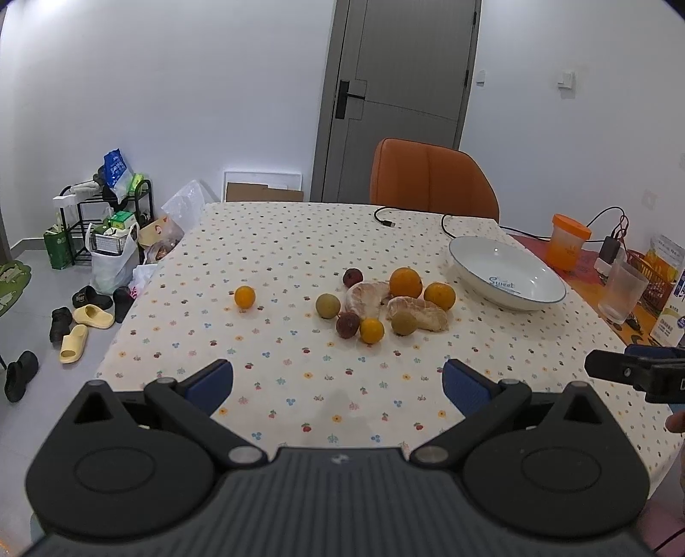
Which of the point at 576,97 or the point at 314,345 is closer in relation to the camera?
the point at 314,345

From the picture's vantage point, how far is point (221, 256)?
0.432 meters

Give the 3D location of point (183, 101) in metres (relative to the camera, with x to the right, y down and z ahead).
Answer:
(-0.894, -1.061, 1.443)

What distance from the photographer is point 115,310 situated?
1.322 m

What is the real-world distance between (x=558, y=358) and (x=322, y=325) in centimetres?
29.9

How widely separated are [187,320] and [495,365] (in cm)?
33.1

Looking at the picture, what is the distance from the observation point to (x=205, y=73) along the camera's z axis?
4.529ft

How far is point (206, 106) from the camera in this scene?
149.2 centimetres

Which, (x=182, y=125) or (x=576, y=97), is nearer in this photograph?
(x=576, y=97)

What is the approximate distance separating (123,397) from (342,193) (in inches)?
75.13

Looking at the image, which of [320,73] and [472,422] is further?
[320,73]

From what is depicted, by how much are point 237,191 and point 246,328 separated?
160.1 centimetres

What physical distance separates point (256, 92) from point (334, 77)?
444 millimetres

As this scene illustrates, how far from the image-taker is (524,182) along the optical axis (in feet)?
4.166

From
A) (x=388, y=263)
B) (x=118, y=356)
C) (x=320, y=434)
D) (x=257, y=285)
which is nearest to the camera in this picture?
(x=320, y=434)

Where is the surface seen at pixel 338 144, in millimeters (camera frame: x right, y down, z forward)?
(-10, -825, 1725)

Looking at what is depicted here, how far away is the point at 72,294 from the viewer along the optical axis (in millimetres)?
1365

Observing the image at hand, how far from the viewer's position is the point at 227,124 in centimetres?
157.5

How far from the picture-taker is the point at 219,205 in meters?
0.619

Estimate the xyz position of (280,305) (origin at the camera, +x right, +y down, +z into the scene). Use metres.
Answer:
(-0.067, 0.022, 0.355)

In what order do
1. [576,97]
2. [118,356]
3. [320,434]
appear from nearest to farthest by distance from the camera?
1. [320,434]
2. [118,356]
3. [576,97]

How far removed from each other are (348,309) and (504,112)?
5.296 ft

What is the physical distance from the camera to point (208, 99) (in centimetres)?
146.9
